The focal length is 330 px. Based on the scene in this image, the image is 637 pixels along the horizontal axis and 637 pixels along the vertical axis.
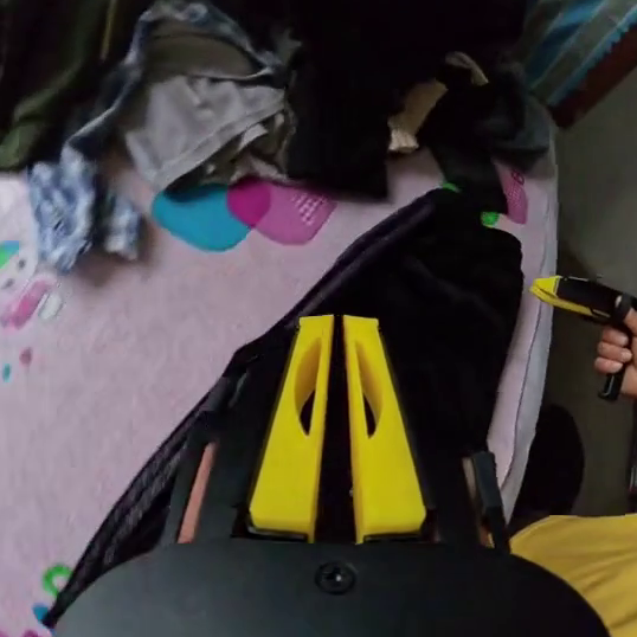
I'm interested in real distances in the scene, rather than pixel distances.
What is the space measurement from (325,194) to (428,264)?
0.483 feet

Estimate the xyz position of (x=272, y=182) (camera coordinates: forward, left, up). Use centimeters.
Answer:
(35.6, 5.2, 15.2)

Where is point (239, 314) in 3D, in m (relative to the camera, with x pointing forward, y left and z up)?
(0.289, 0.069, 0.004)

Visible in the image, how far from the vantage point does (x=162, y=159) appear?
11.83 inches

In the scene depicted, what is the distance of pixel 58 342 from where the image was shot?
9.04 inches

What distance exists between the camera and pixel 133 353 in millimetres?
248

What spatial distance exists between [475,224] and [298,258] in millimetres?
202

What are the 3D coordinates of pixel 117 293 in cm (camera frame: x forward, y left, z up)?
(26.2, 17.6, 2.3)

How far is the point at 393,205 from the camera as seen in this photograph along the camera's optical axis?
398 mm

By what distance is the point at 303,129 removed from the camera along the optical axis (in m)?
0.341

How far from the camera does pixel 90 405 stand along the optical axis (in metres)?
0.222

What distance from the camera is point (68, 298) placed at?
245 millimetres

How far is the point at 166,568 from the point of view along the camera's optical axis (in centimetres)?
4.5

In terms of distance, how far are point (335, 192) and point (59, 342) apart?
32.6 cm

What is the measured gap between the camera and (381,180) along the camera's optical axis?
386mm

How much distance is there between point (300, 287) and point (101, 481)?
24.1 centimetres

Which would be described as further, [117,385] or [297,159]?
[297,159]

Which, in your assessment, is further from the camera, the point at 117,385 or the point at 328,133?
the point at 328,133

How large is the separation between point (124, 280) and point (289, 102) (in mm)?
263

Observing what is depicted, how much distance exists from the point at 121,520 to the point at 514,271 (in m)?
0.441
